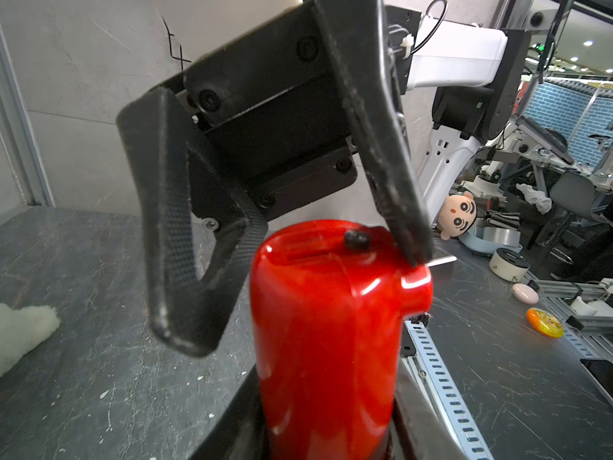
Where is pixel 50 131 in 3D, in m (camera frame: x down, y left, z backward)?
(-0.213, 0.585, -0.637)

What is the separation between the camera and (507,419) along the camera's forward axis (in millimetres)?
385

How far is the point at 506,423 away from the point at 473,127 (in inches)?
16.56

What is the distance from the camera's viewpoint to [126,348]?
0.400 m

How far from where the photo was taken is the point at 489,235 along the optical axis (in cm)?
77.7

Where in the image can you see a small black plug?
(356, 238)

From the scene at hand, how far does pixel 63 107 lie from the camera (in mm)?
614

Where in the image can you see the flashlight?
(327, 338)

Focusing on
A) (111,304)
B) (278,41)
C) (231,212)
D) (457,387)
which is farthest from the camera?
(111,304)

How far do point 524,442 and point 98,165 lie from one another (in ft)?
3.258

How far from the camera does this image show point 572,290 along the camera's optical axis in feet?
2.182

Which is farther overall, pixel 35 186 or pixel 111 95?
pixel 35 186

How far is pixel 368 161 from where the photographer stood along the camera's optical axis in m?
0.061

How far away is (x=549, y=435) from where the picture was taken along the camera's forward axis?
372 mm

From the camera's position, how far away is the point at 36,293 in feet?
1.489

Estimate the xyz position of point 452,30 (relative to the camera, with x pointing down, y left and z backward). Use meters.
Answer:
(-0.197, -0.154, -0.250)

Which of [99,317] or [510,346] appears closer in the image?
[99,317]

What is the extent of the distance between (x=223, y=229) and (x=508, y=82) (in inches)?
14.87
